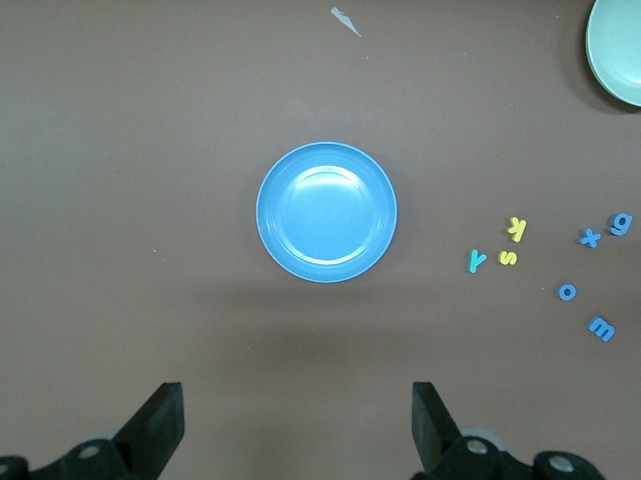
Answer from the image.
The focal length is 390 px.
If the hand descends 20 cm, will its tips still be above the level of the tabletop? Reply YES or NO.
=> YES
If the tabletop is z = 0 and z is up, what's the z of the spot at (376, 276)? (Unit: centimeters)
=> 0.0
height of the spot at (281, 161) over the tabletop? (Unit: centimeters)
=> 2.2
